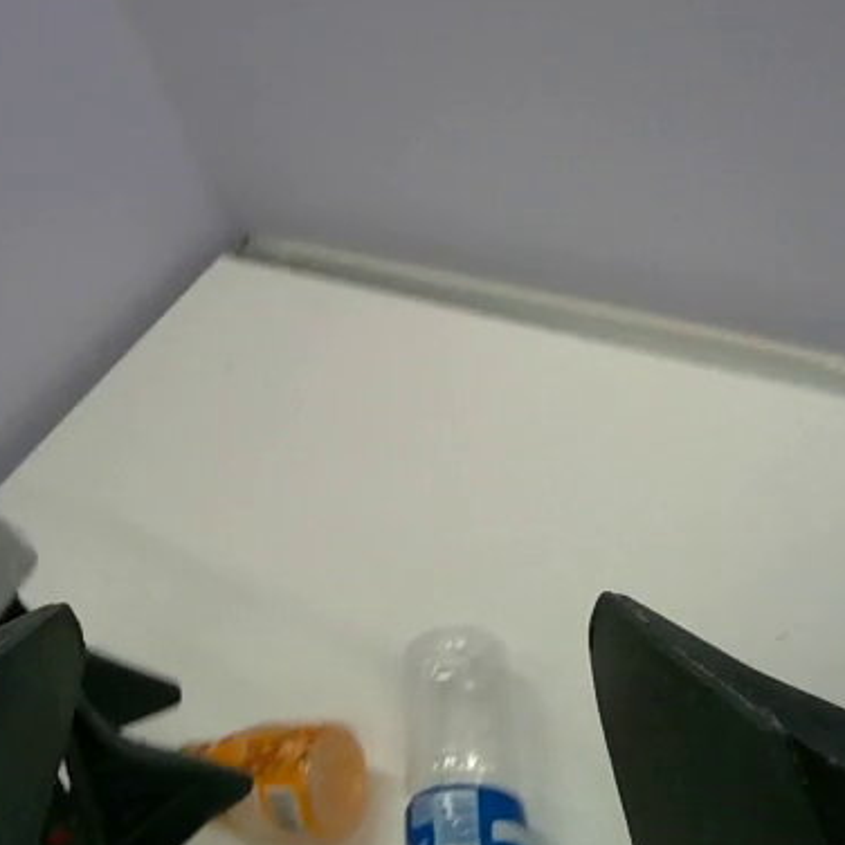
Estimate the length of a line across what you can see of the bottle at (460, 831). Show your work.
Actual size ≈ 5.8 cm
Edges: (408, 835), (527, 828)
Size in pixels = √((527 - 408)² + (835 - 828)²) = 119 px
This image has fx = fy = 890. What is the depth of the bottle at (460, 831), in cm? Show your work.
Depth = focal length · actual size / size in pixels = 890 · 5.8 / 119 = 43.4 cm
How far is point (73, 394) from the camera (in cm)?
87.7
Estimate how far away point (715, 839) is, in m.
0.10
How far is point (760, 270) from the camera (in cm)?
60.8
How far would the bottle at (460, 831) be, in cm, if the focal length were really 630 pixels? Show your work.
Depth = focal length · actual size / size in pixels = 630 · 5.8 / 119 = 30.7 cm
